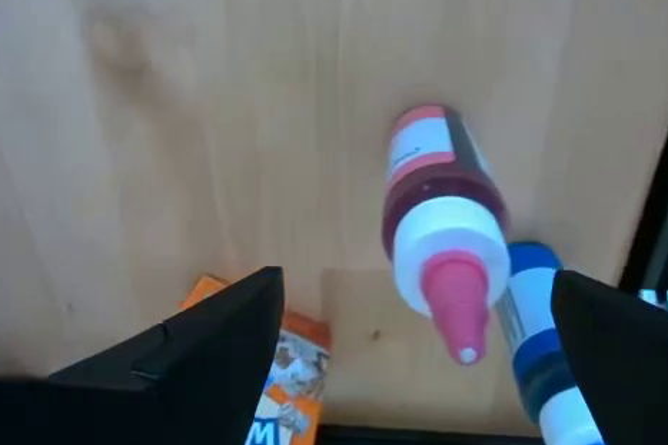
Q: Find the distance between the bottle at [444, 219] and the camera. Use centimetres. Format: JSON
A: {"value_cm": 10.7}
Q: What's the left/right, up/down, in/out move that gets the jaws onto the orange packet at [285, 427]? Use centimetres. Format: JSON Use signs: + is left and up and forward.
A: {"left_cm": 4.5, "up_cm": -8.7, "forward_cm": 4.4}
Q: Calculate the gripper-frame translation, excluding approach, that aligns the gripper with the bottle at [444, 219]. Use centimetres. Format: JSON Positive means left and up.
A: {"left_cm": -0.6, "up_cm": 1.6}
